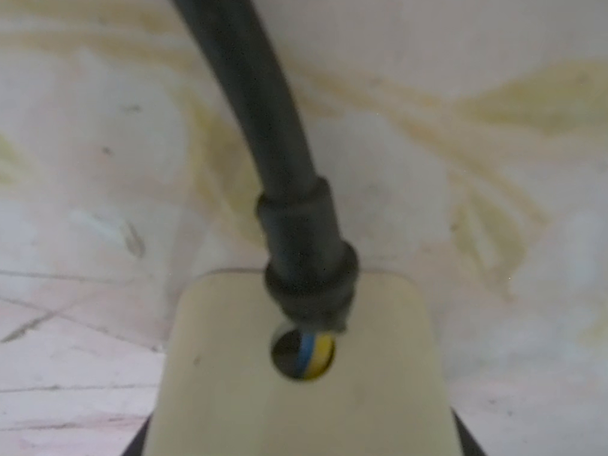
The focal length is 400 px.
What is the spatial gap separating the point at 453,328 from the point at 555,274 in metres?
0.02

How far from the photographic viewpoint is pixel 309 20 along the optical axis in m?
0.04

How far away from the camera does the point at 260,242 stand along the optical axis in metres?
0.07

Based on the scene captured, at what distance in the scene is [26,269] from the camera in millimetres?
74

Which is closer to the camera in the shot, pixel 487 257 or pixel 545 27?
pixel 545 27

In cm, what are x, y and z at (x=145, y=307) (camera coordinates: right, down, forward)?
(-3.1, 1.4, 8.1)

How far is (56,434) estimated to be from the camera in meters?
0.12

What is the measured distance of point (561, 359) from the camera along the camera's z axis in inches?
3.66

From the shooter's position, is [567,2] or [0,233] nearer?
[567,2]

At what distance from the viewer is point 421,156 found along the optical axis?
55 millimetres

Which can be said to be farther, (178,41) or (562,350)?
(562,350)

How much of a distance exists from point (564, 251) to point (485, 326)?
23 mm

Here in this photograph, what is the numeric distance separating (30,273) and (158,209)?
31mm

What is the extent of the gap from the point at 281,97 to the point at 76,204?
0.04 meters

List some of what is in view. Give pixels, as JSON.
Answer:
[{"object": "black cord", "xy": [230, 38]}]

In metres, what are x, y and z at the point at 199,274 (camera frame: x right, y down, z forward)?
(-0.019, 0.007, 0.074)

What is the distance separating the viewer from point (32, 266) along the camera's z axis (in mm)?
74

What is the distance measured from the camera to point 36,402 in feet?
0.36
